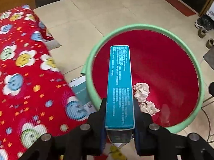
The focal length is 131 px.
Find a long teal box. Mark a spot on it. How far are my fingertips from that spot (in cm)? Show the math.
Where the fingertips would meet: pixel (121, 102), depth ≈ 13.1 cm
Long teal box: pixel (120, 85), depth ≈ 10.2 cm
Forward = object depth - fingertip depth = 10.2 - 13.1 = -2.9 cm
Right of the fingertips ≈ -0.1 cm
Down from the fingertips ≈ -2.2 cm
Distance = √(forward² + right² + down²) = √((-2.9)² + (-0.1)² + (-2.2)²) = 3.6 cm
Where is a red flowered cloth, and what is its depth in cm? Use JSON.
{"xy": [13, 81], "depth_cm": 14.3}
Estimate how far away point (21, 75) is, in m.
0.153
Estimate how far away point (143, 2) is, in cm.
159.1
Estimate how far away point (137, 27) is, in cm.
29.2
